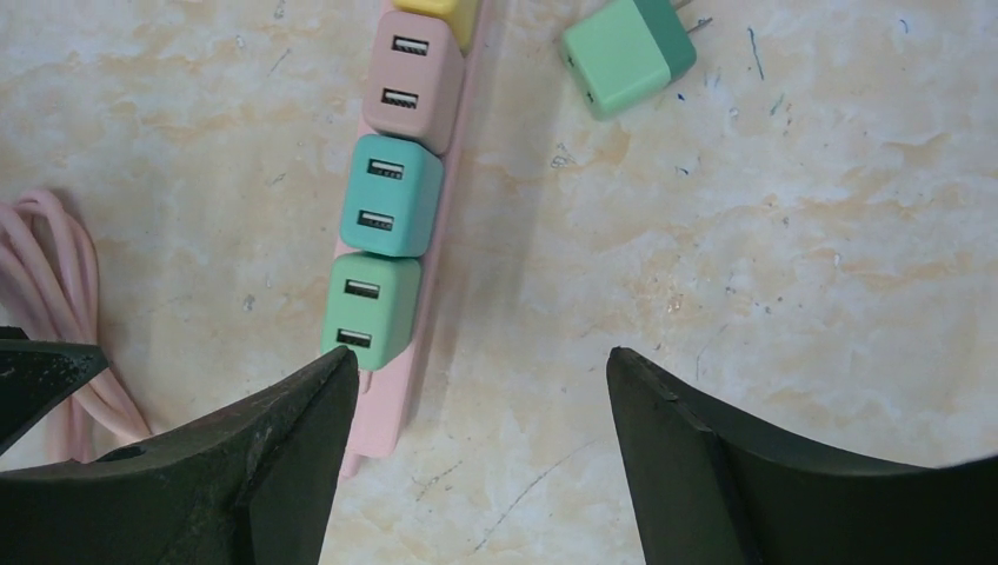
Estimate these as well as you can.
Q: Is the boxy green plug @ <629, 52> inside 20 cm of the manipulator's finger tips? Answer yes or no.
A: yes
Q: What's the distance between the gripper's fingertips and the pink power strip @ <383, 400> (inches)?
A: 3.9 in
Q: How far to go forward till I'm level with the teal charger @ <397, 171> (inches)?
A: 2.6 in
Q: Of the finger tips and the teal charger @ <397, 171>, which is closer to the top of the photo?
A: the teal charger @ <397, 171>
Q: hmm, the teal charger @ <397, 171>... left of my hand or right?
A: left
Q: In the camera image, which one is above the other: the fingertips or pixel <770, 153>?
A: pixel <770, 153>
